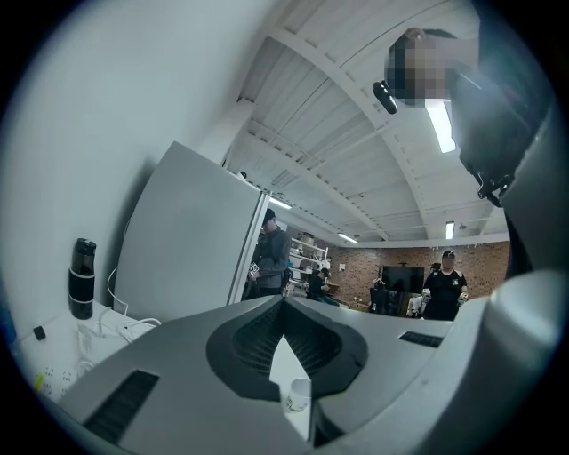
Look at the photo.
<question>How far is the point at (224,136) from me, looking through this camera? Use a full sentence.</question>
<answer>The range from the camera to the point at (224,136) is 3.8 feet.</answer>
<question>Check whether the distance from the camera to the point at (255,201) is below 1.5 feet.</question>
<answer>No.</answer>
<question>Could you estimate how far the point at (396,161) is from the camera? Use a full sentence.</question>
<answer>The distance between the lens and the point at (396,161) is 5.3 feet.</answer>
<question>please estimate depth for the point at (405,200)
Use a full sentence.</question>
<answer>The range from the camera to the point at (405,200) is 7.5 feet.</answer>
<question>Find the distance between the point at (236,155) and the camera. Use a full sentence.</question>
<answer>As far as I can tell, the point at (236,155) is 8.3 feet from the camera.</answer>
